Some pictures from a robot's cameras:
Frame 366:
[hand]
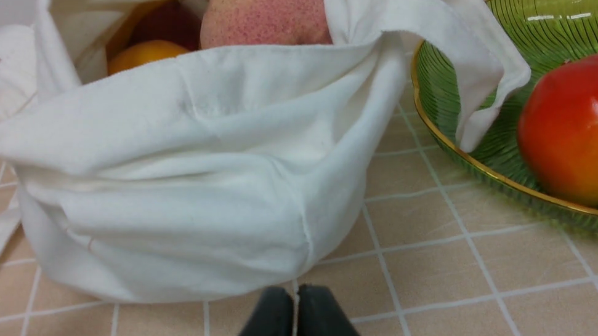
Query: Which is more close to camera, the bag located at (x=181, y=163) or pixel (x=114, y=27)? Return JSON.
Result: {"value": "bag located at (x=181, y=163)"}
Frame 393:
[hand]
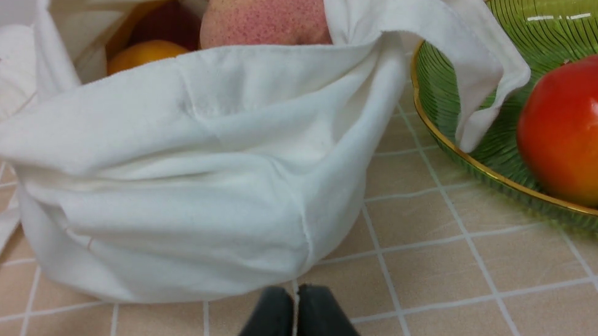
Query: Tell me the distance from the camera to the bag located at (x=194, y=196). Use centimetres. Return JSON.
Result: {"value_cm": 19.9}
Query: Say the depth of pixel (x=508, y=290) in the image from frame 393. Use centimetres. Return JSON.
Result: {"value_cm": 27.5}
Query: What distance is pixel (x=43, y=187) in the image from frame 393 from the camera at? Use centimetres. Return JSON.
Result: {"value_cm": 20.3}
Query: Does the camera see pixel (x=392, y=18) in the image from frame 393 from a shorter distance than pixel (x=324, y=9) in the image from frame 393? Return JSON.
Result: {"value": true}
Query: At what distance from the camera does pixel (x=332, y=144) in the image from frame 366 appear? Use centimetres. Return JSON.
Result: {"value_cm": 21.8}
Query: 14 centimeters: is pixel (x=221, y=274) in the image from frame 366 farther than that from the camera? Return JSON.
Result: {"value": true}
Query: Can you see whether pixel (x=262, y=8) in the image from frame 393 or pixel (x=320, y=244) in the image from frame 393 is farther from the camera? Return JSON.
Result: {"value": "pixel (x=262, y=8) in the image from frame 393"}
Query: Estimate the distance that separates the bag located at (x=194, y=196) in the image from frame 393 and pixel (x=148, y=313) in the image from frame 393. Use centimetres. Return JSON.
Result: {"value_cm": 11.3}
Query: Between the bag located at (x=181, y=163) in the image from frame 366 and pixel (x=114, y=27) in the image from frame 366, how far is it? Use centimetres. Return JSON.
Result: {"value_cm": 13.8}
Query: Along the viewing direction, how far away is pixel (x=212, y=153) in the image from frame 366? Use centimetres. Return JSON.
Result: {"value_cm": 20.4}
